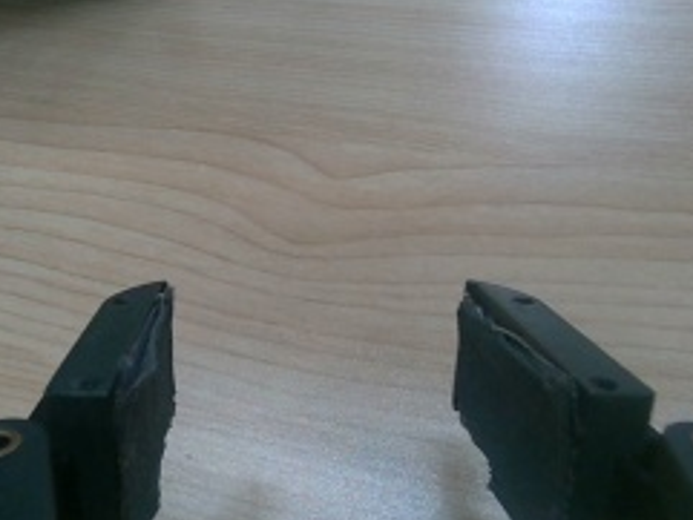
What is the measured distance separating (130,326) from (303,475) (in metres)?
0.060

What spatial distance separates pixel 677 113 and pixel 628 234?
0.156 ft

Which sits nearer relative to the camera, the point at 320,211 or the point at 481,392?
the point at 481,392

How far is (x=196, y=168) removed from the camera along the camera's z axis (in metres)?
0.184

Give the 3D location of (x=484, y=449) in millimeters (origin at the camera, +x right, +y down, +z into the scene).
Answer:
(20, 28, 95)

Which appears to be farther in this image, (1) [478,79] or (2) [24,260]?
(1) [478,79]

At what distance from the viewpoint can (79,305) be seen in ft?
0.509

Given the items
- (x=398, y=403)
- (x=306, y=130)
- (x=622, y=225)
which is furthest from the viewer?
(x=306, y=130)

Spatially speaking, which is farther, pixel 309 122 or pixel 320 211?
pixel 309 122

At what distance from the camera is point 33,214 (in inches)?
6.97

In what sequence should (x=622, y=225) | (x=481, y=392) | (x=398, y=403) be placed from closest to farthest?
(x=481, y=392), (x=398, y=403), (x=622, y=225)

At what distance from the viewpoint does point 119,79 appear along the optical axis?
21.5 centimetres

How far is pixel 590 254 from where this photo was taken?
0.514ft

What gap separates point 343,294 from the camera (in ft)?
0.502

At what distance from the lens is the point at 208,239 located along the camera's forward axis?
166 millimetres

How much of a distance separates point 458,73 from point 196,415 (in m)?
0.133

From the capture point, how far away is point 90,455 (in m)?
0.066

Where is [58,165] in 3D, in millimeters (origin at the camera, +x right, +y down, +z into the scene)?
(-91, -30, 190)

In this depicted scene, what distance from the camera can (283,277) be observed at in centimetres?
15.7

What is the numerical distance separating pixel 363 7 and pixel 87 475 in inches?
7.96

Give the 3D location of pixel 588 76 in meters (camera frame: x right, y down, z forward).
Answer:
(0.070, -0.054, 0.197)

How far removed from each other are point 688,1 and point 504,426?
0.186 m

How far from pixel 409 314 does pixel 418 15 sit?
123 mm
